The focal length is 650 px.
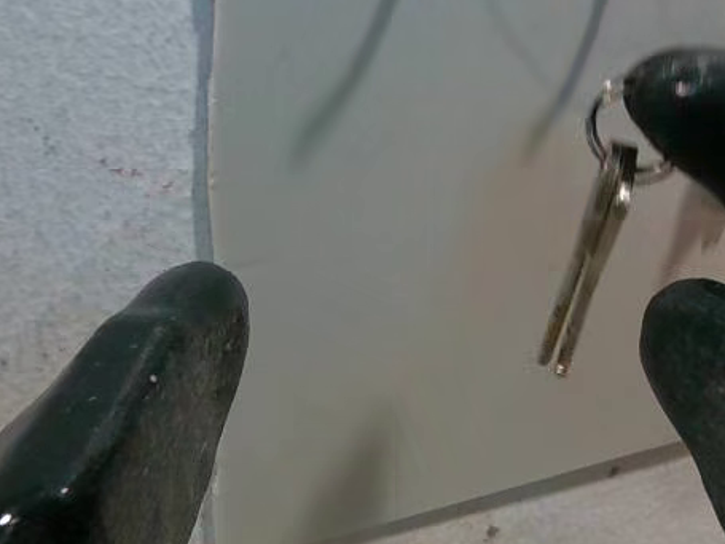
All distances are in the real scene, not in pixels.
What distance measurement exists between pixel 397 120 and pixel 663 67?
2.38 inches

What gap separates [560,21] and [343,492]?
0.467ft

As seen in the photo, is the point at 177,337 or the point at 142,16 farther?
the point at 142,16

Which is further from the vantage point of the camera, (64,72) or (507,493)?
(507,493)

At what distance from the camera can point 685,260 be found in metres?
0.207

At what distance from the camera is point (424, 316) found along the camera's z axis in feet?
0.580

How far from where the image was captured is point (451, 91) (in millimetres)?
158

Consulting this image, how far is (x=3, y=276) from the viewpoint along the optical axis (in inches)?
5.53

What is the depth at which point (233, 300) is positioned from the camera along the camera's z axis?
9.6cm

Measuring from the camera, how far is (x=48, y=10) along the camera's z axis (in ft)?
0.417

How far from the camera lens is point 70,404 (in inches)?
2.56

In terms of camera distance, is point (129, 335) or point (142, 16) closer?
point (129, 335)

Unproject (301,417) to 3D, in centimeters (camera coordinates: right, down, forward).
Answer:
(-1.5, 3.8, 17.4)

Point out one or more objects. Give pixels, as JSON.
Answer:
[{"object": "keys", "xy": [587, 262]}]

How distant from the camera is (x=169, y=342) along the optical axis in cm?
7.4

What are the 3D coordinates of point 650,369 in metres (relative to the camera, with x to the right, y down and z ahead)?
(0.045, 0.015, 0.098)

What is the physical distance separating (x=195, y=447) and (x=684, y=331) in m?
0.067
